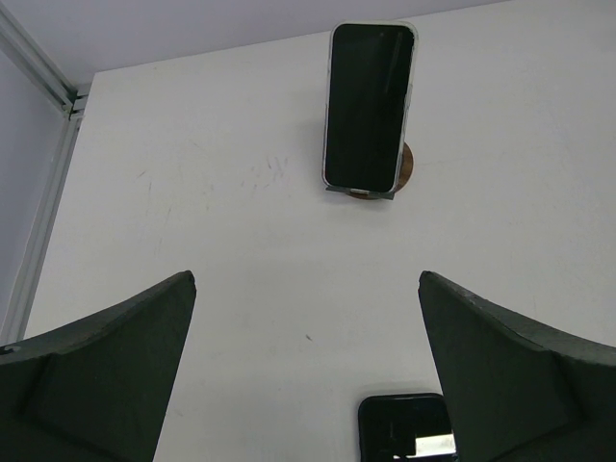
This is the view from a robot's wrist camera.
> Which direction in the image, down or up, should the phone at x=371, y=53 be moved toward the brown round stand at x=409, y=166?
Down.
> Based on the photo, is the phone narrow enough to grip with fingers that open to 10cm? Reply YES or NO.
YES.
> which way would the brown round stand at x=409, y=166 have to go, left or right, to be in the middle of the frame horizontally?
Left.
